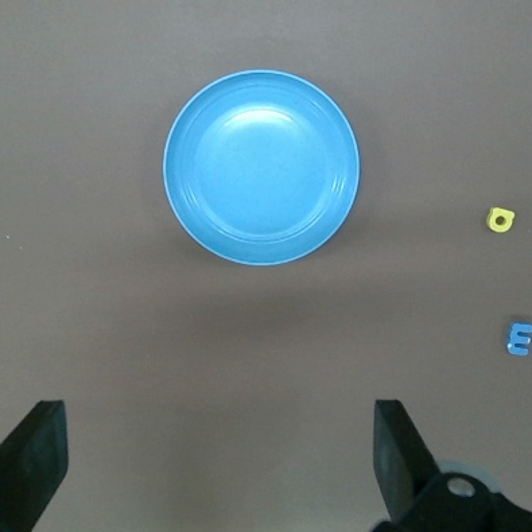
Question: Please estimate the fingertips' distance from the blue plate near [260, 155].
[A] 399 millimeters [B] 270 millimeters
Answer: [A] 399 millimeters

